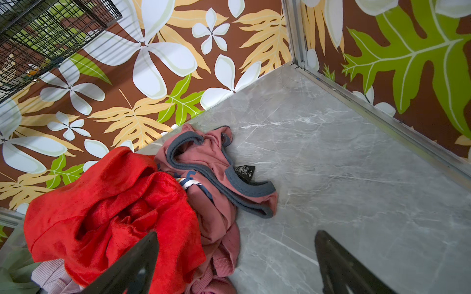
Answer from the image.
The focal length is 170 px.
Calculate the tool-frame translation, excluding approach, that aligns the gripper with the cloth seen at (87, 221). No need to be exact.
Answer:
17 cm to the left, 8 cm down
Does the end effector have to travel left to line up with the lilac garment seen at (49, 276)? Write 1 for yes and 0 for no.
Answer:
1
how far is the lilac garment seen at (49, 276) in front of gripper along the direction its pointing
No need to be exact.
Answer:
~8 cm
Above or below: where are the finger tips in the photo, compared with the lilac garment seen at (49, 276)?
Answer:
above
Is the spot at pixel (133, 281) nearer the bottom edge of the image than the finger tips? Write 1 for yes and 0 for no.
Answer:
1
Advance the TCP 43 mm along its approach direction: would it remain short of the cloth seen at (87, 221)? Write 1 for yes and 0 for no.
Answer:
1
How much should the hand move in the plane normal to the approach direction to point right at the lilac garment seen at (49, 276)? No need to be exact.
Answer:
28 cm to the left, 19 cm down
